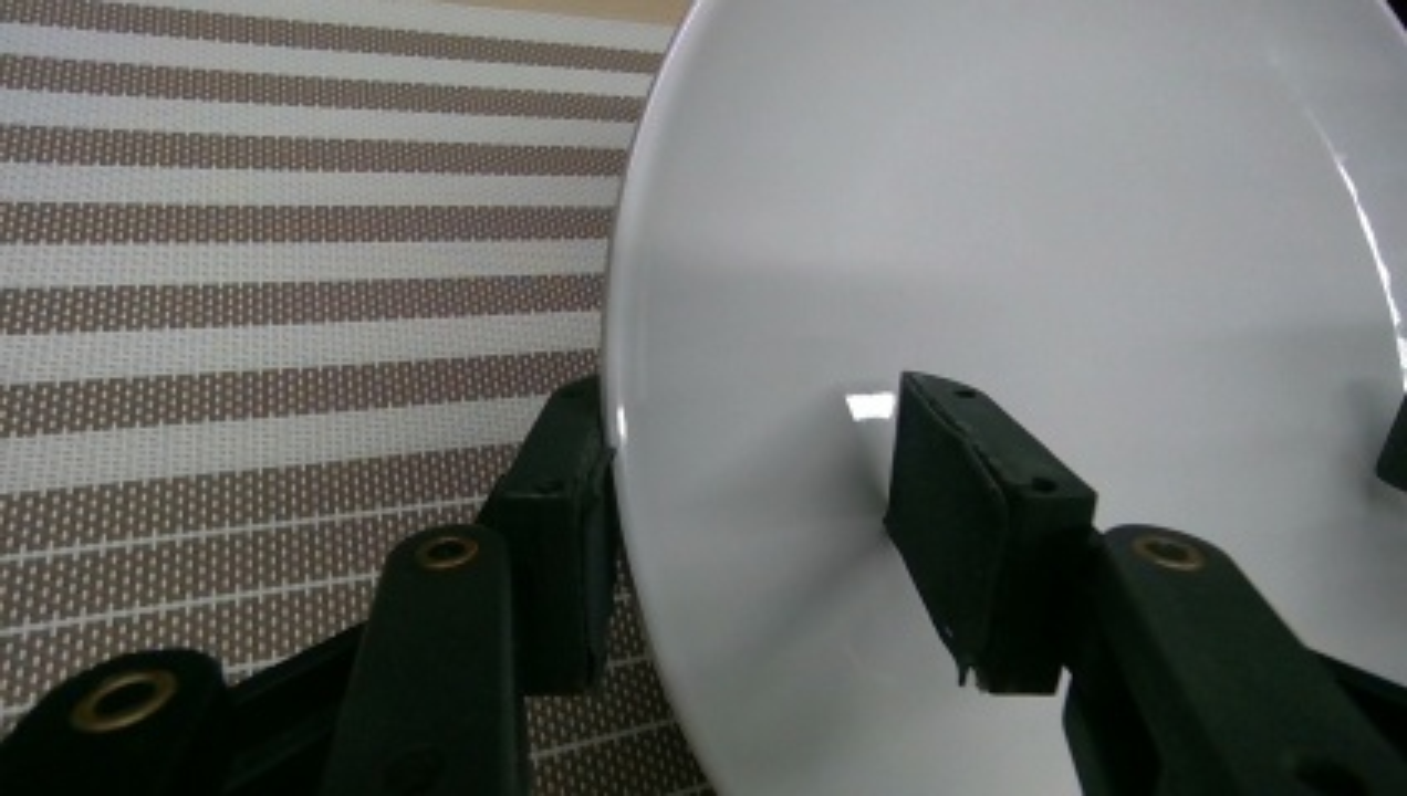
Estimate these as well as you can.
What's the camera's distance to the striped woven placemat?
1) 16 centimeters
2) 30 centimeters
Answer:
1
